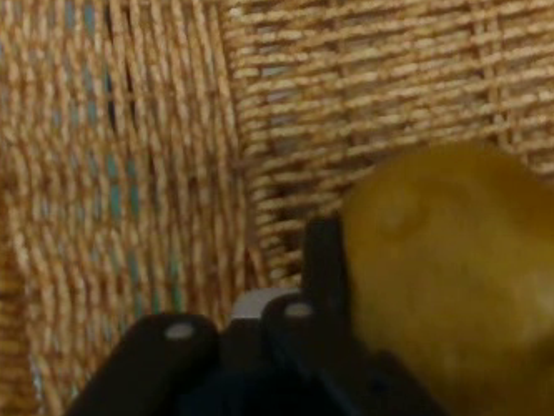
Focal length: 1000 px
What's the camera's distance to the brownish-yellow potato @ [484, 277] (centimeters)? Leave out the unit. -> 15.7
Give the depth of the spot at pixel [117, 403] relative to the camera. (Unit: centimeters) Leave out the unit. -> 12.6
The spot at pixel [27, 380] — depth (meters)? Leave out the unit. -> 0.188
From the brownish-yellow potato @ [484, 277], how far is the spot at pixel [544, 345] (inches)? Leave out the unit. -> 0.5
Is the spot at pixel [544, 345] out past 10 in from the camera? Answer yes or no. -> no
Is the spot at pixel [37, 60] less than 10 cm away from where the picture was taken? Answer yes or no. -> no
